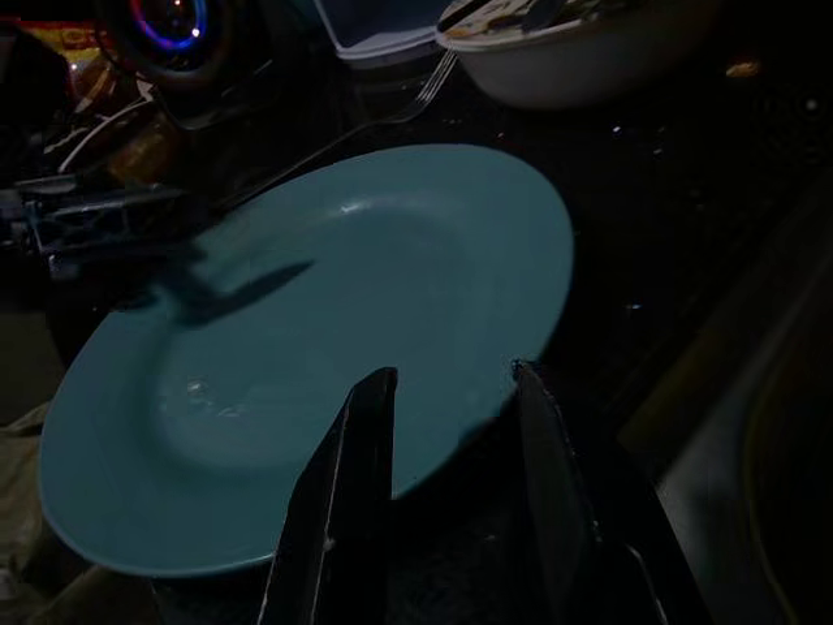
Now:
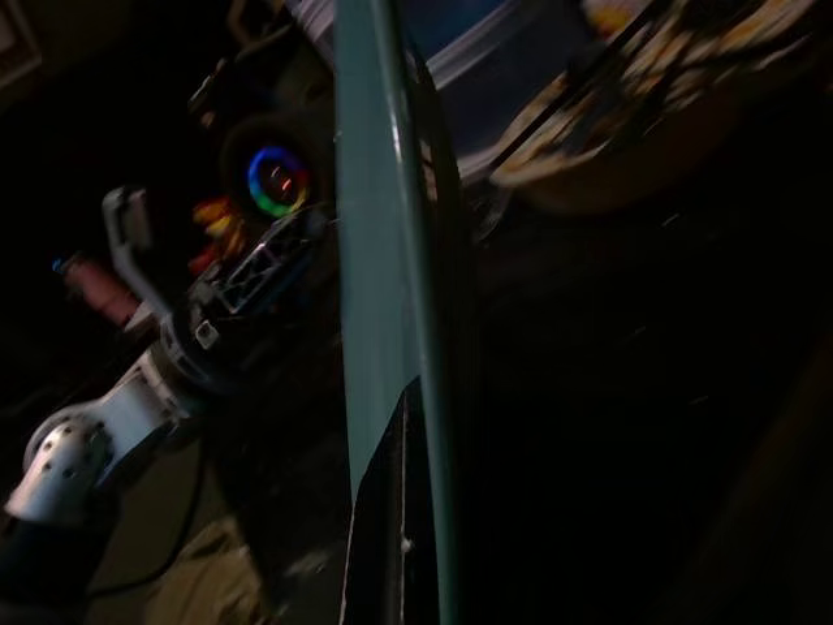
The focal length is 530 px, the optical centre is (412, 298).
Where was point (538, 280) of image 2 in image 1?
hidden
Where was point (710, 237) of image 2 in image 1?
[650, 149]
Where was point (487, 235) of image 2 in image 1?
[410, 112]
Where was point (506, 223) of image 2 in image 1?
[434, 103]
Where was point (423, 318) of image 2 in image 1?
moved
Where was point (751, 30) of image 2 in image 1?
out of view
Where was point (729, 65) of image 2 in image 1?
out of view
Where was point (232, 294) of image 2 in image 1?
moved
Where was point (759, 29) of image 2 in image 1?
out of view
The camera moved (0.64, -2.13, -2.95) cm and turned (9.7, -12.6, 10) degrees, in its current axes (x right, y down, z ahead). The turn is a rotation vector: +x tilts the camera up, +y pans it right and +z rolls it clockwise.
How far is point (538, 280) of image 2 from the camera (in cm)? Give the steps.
Same point in image 1: hidden, so can't triangulate
Estimated depth ≈ 30.6 cm
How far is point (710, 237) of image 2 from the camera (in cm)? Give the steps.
Same point in image 1: (650, 149)
Lens distortion: small
Corrected for the turn = (650, 149) rotated by (-9.7, 12.6, -10) degrees = (767, 177)
Parallax in y = 177 - 237 = -60 px
Pixels from centre = 177 - 298 = -121 px
Depth = (focal length · move down - pixels from centre · move ahead) / parallax = (530 · (-2.13) - (-121) · (-2.95)) / (-60) = (-1128.9 - 356.95) / (-60) = -1485.85 / (-60) = 24.8 cm
